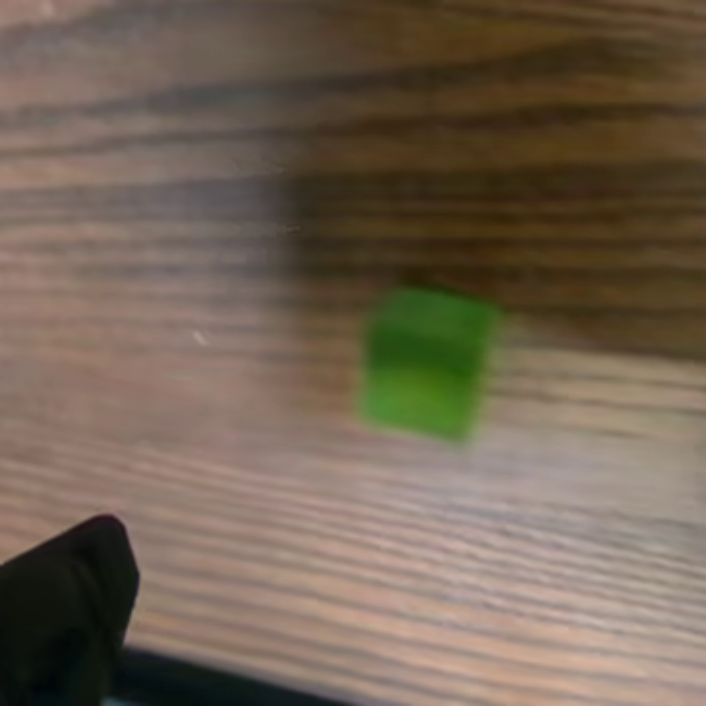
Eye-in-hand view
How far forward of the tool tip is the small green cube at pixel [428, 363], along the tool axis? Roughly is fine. Still 5 centimeters.
